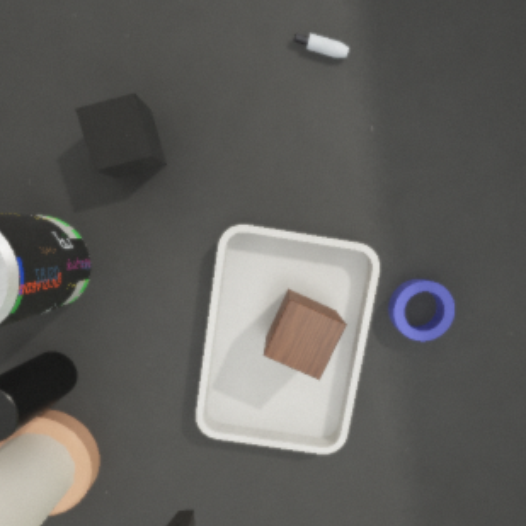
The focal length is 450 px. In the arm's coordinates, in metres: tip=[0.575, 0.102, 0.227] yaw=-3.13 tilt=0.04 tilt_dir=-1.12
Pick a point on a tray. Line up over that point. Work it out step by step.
Tray: at (242, 327)
Going straight down, the gripper lands at: (312, 327)
Gap right in the picture ≈ -0.054 m
Gap up in the picture ≈ -0.011 m
Picture right, in the arm's axes = (cos(yaw), sin(yaw)) = (cos(-3.13), sin(-3.13)) = (-1.000, -0.012)
Picture up, in the arm's axes = (-sin(yaw), cos(yaw)) = (0.012, -1.000)
Move = gap right · picture right + gap up · picture up = -0.054 · (-1.000, -0.012) + (-0.011) · (0.012, -1.000) = (0.054, 0.012) m
New position = tip + move = (0.575, 0.102) + (0.054, 0.012) = (0.629, 0.114) m
Distance to move = √(0.054² + 0.012²) = 0.055 m
Lined up to begin with (within 0.02 m)? 0.055 ≥ 0.02, so no
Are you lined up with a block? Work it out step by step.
Block: at (303, 334)
Going straight down, the gripper lands at: (312, 327)
Gap right in the picture ≈ -0.006 m
Gap up in the picture ≈ -0.005 m
Picture right, in the arm's axes = (cos(yaw), sin(yaw)) = (cos(-3.13), sin(-3.13)) = (-1.000, -0.012)
Picture up, in the arm's axes = (-sin(yaw), cos(yaw)) = (0.012, -1.000)
Move = gap right · picture right + gap up · picture up = -0.006 · (-1.000, -0.012) + (-0.005) · (0.012, -1.000) = (0.006, 0.005) m
New position = tip + move = (0.575, 0.102) + (0.006, 0.005) = (0.581, 0.107) m
Distance to move = √(0.006² + 0.005²) = 0.008 m
Lined up (within 0.02 m)? 0.008 < 0.02, so yes
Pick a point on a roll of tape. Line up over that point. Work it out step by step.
Roll of tape: at (438, 317)
Going straight down, the gripper lands at: (312, 327)
Gap right in the picture ≈ 0.106 m
Gap up in the picture ≈ -0.005 m (measured parallel to the ground, though from here the point appears above the landing spot)
Picture right, in the arm's axes = (cos(yaw), sin(yaw)) = (cos(-3.13), sin(-3.13)) = (-1.000, -0.012)
Picture up, in the arm's axes = (-sin(yaw), cos(yaw)) = (0.012, -1.000)
Move = gap right · picture right + gap up · picture up = 0.106 · (-1.000, -0.012) + (-0.005) · (0.012, -1.000) = (-0.106, 0.004) m
New position = tip + move = (0.575, 0.102) + (-0.106, 0.004) = (0.469, 0.106) m
Distance to move = √((-0.106)² + 0.004²) = 0.106 m
Lined up to begin with (within 0.02 m)? 0.106 ≥ 0.02, so no
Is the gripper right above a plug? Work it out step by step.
Plug: at (322, 45)
Going straight down, the gripper lands at: (312, 327)
Gap right in the picture ≈ 0.012 m
Gap up in the picture ≈ 0.199 m
Picture right, in the arm's axes = (cos(yaw), sin(yaw)) = (cos(-3.13), sin(-3.13)) = (-1.000, -0.012)
Picture up, in the arm's axes = (-sin(yaw), cos(yaw)) = (0.012, -1.000)
Move = gap right · picture right + gap up · picture up = 0.012 · (-1.000, -0.012) + 0.199 · (0.012, -1.000) = (-0.010, -0.199) m
New position = tip + move = (0.575, 0.102) + (-0.010, -0.199) = (0.565, -0.097) m
Distance to move = √((-0.010)² + (-0.199)²) = 0.199 m
Lined up (within 0.02 m)? 0.199 ≥ 0.02, so no
